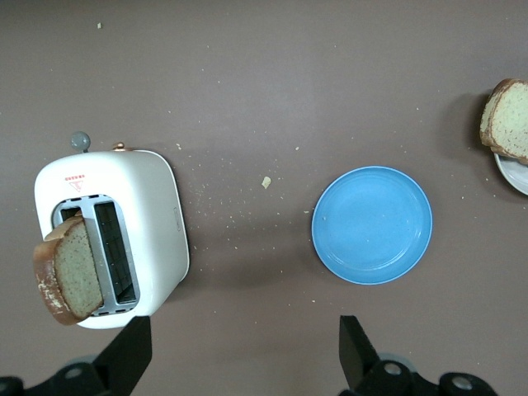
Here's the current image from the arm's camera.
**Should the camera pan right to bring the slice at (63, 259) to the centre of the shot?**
No

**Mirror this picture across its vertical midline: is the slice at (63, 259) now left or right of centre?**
Right

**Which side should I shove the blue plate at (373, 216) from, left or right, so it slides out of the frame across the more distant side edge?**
Right

